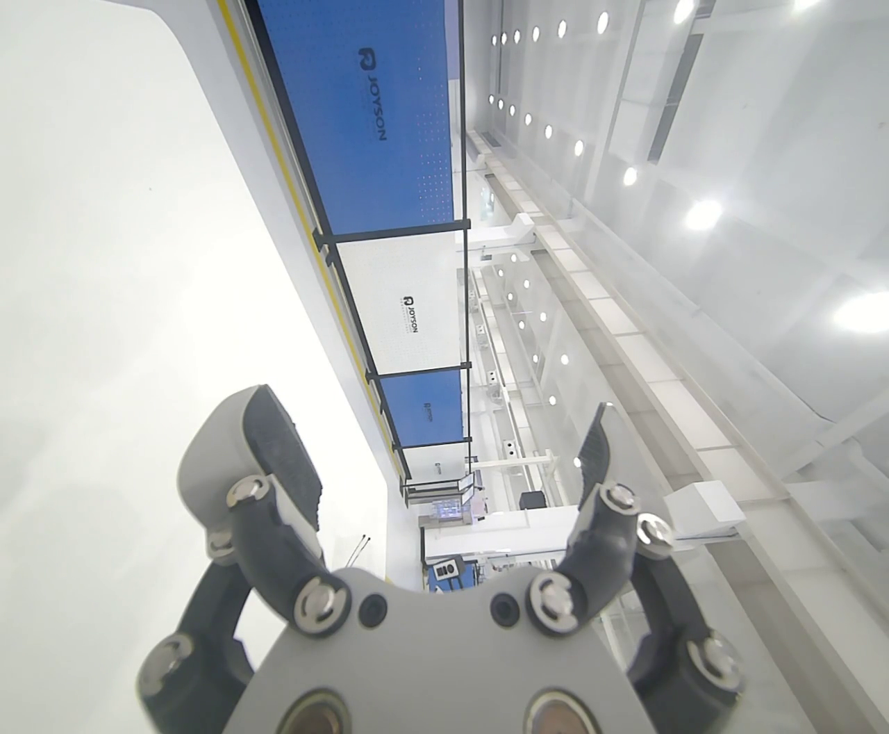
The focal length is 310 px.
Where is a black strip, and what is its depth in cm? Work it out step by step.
Pixel: (455, 225)
Endpoints: (323, 240), (470, 223)
Apparent size = sqrt((470 - 323)**2 + (240 - 223)**2) = 148 px
Actual size ~ 100.4 cm
Distance = focal length * actual size / apparent size = 310 * 100.4 / 148 = 210.3 cm
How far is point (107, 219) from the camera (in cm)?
20.7
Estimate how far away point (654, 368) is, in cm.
350.6
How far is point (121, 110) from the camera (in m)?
0.220
